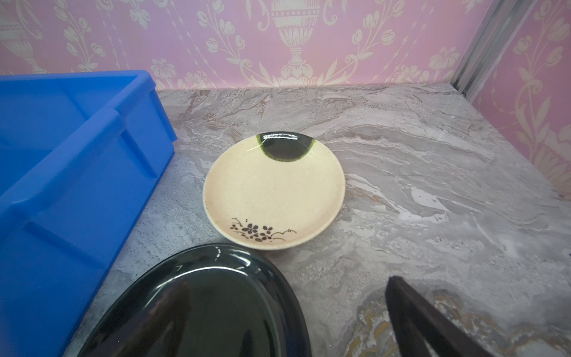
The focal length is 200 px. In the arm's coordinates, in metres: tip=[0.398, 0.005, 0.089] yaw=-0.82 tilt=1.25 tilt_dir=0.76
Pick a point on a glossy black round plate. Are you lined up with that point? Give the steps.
Glossy black round plate: at (210, 308)
Going straight down, the gripper lands at: (290, 319)
Gap right in the picture: about -0.061 m
Gap up in the picture: about 0.009 m
Picture right, in the arm's axes = (cos(yaw), sin(yaw)) = (cos(-0.82), sin(-0.82)) = (0.682, -0.731)
Picture up, in the arm's axes = (-sin(yaw), cos(yaw)) = (0.731, 0.682)
Move = gap right * picture right + gap up * picture up = -0.061 * (0.682, -0.731) + 0.009 * (0.731, 0.682) = (-0.035, 0.051) m
Goal = tip + move = (0.398, 0.005) + (-0.035, 0.051) = (0.363, 0.056) m
Length of the move = sqrt((-0.035)^2 + 0.051^2) = 0.062 m
Lined up (within 0.02 m)? 0.062 >= 0.02, so no
